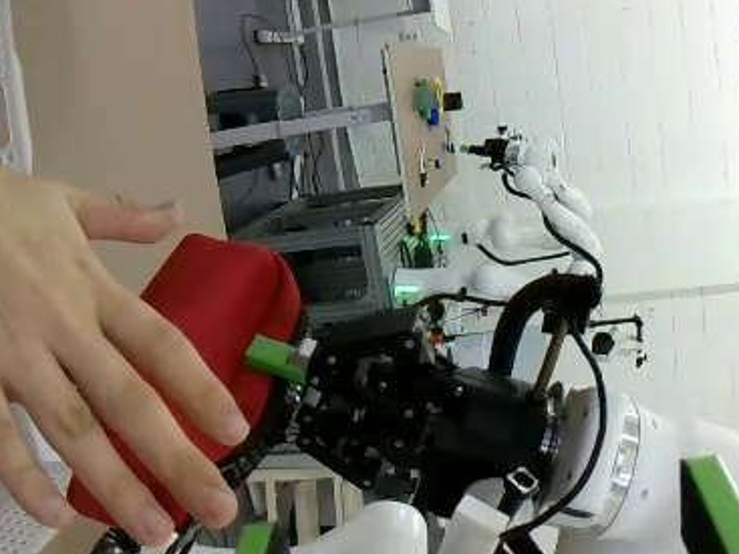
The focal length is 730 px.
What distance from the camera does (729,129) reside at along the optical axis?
3794mm

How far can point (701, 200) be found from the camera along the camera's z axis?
395.3 centimetres

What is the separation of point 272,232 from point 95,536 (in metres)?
2.19

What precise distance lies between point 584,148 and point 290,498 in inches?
100.09

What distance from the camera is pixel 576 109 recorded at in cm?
402.3

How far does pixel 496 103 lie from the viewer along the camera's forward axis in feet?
13.60

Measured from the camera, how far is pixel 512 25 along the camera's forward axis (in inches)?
156.97

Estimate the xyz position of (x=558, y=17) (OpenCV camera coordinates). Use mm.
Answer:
(1049, -1493, 3898)

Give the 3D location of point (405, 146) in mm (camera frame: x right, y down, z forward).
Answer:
(113, -425, 2348)

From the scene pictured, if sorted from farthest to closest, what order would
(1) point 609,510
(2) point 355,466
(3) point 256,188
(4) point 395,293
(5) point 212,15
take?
(3) point 256,188 > (5) point 212,15 > (4) point 395,293 > (2) point 355,466 > (1) point 609,510

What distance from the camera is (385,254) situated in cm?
270.4

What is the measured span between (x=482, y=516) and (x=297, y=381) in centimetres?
14.2

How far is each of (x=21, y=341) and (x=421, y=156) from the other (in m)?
2.37

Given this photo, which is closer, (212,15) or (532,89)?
(212,15)

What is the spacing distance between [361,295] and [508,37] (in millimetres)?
2063

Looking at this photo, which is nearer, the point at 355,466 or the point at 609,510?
the point at 609,510

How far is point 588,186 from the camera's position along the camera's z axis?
4126mm

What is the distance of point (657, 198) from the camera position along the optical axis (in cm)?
402.4

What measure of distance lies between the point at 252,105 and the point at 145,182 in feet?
6.16

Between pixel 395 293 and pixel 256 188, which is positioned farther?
pixel 256 188

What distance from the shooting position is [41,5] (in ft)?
2.13

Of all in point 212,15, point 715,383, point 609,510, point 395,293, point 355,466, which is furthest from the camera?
point 715,383

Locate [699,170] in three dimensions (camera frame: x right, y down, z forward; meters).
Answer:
(1.899, -0.634, 3.911)
